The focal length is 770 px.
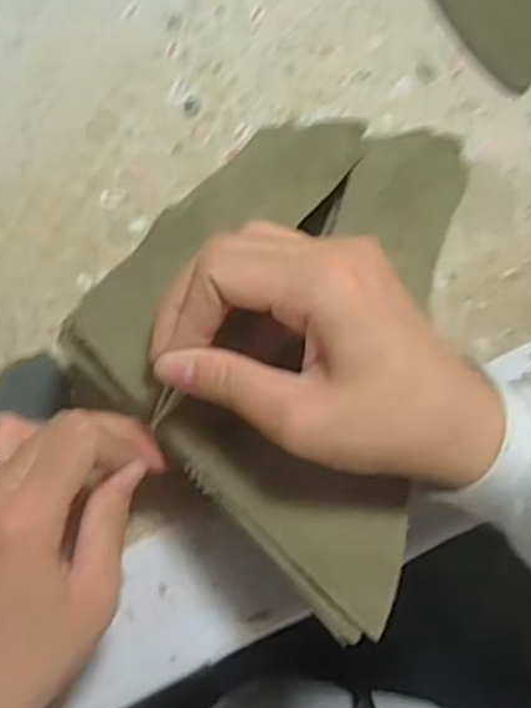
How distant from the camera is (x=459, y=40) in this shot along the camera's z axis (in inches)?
16.54

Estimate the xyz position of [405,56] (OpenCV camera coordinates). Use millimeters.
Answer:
(73, -157, 417)

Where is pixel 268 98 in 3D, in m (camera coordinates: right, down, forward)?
(0.001, -0.132, 0.404)

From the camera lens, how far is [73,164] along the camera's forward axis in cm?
38.4

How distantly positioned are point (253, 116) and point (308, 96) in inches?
1.22

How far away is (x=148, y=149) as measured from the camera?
1.290ft

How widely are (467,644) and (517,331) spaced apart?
0.788 ft

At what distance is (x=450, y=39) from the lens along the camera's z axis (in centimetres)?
42.0

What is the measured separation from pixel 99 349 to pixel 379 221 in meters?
0.127

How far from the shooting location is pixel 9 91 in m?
0.391

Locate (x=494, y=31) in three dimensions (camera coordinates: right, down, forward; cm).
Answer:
(11.9, -16.9, 41.9)

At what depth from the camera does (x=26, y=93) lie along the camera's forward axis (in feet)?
1.284

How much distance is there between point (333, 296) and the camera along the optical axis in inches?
9.48

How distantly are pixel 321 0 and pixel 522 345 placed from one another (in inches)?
8.38

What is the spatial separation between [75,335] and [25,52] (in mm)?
188

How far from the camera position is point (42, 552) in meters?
0.257

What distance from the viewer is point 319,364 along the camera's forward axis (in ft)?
0.828
